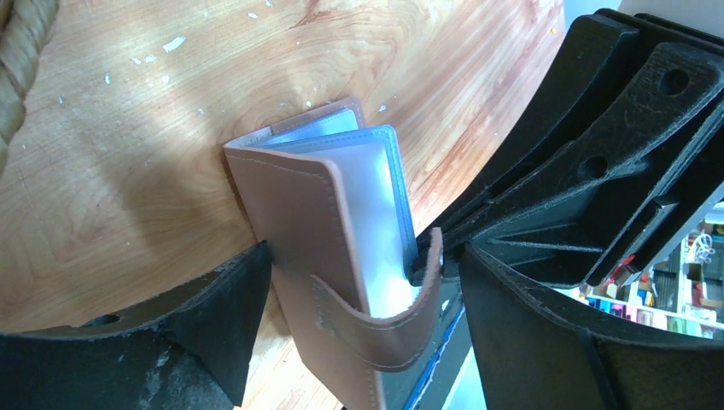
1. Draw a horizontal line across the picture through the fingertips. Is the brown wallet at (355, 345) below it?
Yep.
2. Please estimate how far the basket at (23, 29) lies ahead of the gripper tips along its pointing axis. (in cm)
2.1 centimetres.
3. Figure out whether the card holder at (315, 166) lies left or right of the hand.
Left.
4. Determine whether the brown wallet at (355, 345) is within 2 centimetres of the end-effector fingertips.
Nope.
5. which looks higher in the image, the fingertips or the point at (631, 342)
The fingertips.
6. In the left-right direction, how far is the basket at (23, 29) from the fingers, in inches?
3.7 inches left.
